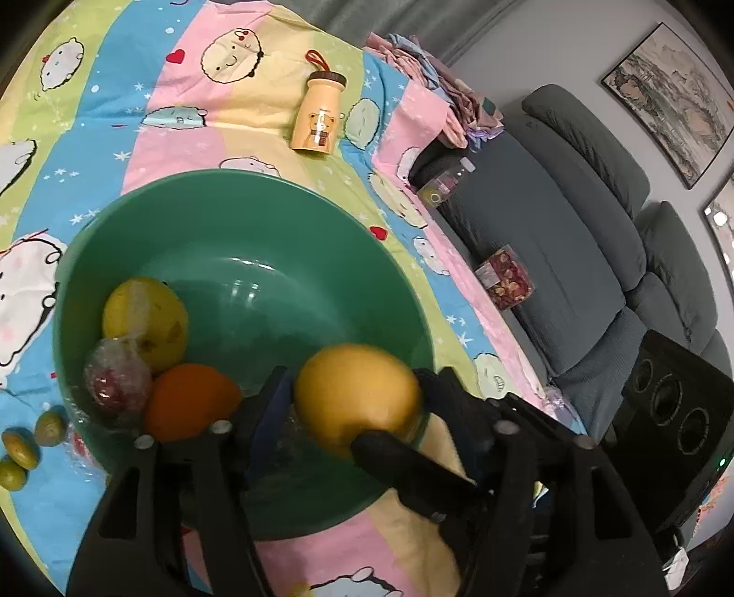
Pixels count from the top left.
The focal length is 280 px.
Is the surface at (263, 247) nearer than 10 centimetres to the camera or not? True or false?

false

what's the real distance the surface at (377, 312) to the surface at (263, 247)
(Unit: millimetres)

Straight line: 102 millimetres.

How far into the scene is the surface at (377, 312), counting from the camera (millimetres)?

Its depth is about 208 millimetres.

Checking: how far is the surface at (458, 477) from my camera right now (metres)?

It's roughly 0.076 metres from the lens.

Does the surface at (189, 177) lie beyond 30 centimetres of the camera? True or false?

false

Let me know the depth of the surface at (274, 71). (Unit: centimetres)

Around 30.9 centimetres.

